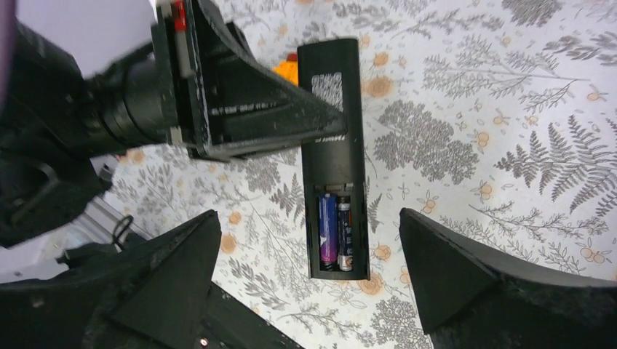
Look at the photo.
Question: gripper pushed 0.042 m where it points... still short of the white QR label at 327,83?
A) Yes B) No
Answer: A

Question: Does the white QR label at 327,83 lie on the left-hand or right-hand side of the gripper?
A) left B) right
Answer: B

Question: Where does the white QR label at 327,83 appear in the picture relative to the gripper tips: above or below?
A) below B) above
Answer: B

